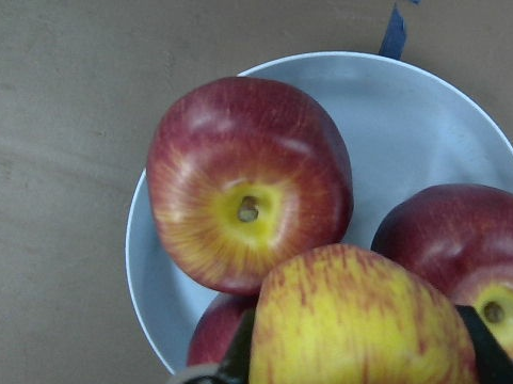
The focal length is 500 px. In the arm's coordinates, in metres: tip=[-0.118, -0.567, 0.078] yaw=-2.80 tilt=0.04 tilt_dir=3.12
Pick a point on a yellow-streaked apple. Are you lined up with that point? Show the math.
Yellow-streaked apple: pixel (362, 335)
Spot straight below the gripper: (341, 256)
Gap right in the image ≈ -0.004 m
Gap up in the image ≈ 0.026 m (measured in the arm's xy plane; from this camera angle, the point appears below the landing spot)
Image right, in the arm's axes = (cos(yaw), sin(yaw)) = (cos(-2.80), sin(-2.80)) = (-0.942, -0.335)
Image up, in the arm's axes = (-sin(yaw), cos(yaw)) = (0.335, -0.942)
Move = gap right × image right + gap up × image up = -0.004 × (-0.942, -0.335) + 0.026 × (0.335, -0.942) = (0.012, -0.023) m
Goal = tip + move = (-0.118, -0.567) + (0.012, -0.023) = (-0.106, -0.590) m
Length of the move = √(0.012² + (-0.023)²) = 0.026 m
Lined up (within 0.02 m)? 0.026 ≥ 0.02, so no
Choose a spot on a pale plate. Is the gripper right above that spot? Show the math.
Pale plate: pixel (448, 126)
Spot straight below the gripper: (341, 256)
Gap right in the image ≈ 0.046 m
Gap up in the image ≈ 0.062 m
Image right, in the arm's axes = (cos(yaw), sin(yaw)) = (cos(-2.80), sin(-2.80)) = (-0.942, -0.335)
Image up, in the arm's axes = (-sin(yaw), cos(yaw)) = (0.335, -0.942)
Move = gap right × image right + gap up × image up = 0.046 × (-0.942, -0.335) + 0.062 × (0.335, -0.942) = (-0.023, -0.074) m
Goal = tip + move = (-0.118, -0.567) + (-0.023, -0.074) = (-0.141, -0.641) m
Length of the move = √((-0.023)² + (-0.074)²) = 0.077 m
Lined up (within 0.02 m)? 0.077 ≥ 0.02, so no
